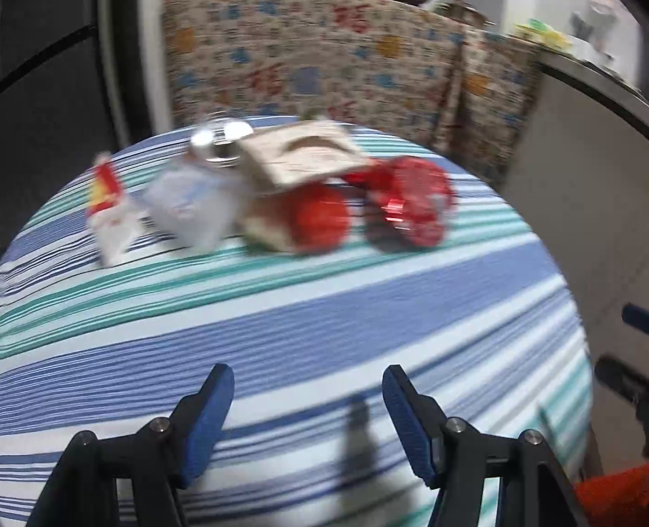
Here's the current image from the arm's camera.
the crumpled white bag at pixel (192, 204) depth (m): 0.190
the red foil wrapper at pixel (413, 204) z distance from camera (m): 0.226
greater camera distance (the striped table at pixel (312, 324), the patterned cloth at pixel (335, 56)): patterned cloth
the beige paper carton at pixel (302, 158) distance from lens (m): 0.186
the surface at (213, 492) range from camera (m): 0.094
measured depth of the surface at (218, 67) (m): 0.649
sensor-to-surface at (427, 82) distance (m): 0.823
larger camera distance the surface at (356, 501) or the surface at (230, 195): surface at (230, 195)
